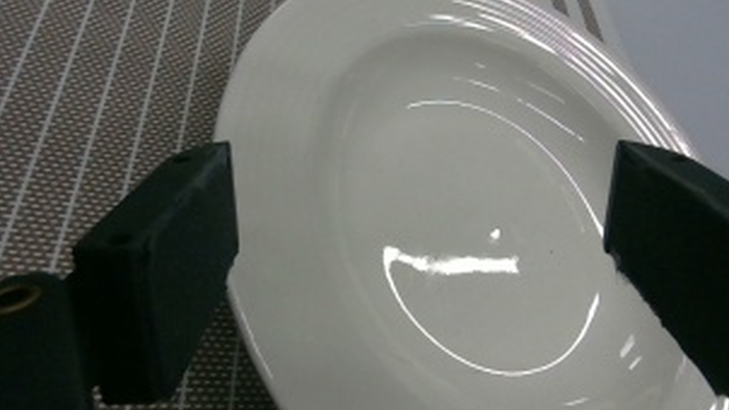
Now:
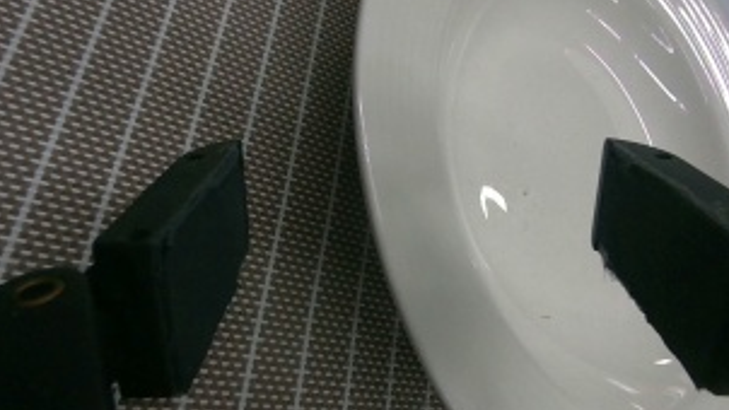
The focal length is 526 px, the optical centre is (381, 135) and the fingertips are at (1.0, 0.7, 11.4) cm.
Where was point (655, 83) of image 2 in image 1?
[557, 126]
